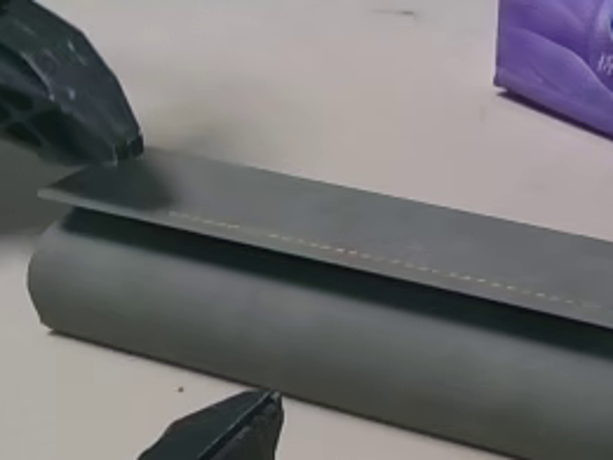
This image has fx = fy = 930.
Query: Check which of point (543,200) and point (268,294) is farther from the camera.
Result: point (543,200)
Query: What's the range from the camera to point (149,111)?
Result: 0.366 m
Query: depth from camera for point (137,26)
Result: 0.437 m
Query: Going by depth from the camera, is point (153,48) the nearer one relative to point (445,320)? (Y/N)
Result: N
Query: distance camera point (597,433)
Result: 0.190 m
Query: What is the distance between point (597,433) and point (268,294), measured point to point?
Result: 0.082 m
